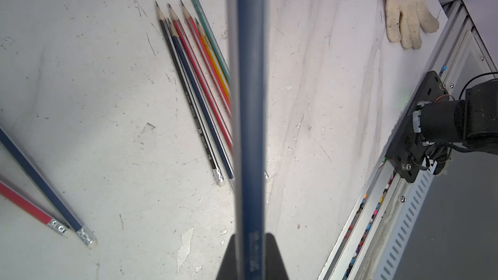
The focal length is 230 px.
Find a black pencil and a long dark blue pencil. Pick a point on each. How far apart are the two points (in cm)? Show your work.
Black pencil: pixel (160, 16), depth ≈ 23.1 cm
Long dark blue pencil: pixel (174, 33), depth ≈ 23.7 cm
Offset in the image plane ≈ 1.8 cm
Depth offset = 23.7 − 23.1 = 0.6 cm
Total distance = √(offset in the image plane² + depth offset²) = √(1.8² + 0.6²) = 1.9 cm
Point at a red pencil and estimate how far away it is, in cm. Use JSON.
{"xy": [49, 223], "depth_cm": 18.4}
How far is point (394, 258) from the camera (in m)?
0.361
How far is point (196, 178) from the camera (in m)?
0.239
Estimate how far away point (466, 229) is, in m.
0.455
